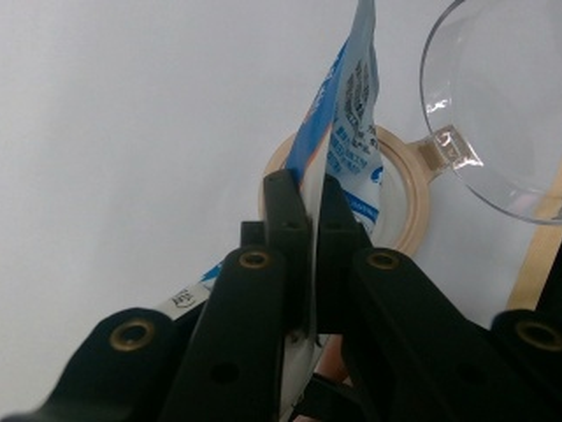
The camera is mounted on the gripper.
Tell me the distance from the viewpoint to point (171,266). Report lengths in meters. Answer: 0.275
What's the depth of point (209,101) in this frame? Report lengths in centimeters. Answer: 28.1
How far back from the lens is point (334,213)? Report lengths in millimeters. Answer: 95
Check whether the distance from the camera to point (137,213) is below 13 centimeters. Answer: no
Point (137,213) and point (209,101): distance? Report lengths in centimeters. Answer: 9.9
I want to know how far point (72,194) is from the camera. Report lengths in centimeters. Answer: 28.2
